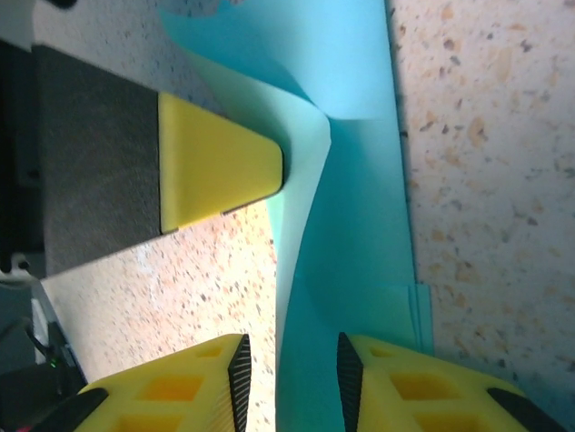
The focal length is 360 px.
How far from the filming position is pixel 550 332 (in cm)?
6.5

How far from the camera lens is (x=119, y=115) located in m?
0.087

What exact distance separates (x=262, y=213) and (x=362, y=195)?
0.144 feet

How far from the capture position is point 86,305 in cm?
34.0

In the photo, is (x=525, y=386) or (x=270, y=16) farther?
(x=270, y=16)

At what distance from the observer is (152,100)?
8.6 centimetres

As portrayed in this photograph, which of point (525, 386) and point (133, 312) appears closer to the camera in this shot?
point (525, 386)

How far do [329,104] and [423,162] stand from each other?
32mm

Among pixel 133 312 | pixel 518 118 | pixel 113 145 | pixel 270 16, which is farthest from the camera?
pixel 133 312

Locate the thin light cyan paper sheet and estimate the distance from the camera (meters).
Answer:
(356, 226), 0.096 meters

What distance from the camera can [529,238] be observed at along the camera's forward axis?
67 mm

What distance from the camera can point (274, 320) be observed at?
126mm

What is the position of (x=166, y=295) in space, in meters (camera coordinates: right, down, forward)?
(-0.067, 0.044, 0.195)

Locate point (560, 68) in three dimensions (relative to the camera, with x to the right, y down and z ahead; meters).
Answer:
(0.048, -0.026, 0.061)

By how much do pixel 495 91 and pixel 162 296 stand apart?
0.186m

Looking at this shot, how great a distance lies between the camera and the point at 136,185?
0.291 ft

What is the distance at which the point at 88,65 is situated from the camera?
86 millimetres

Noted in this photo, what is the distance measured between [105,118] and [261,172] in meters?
0.043
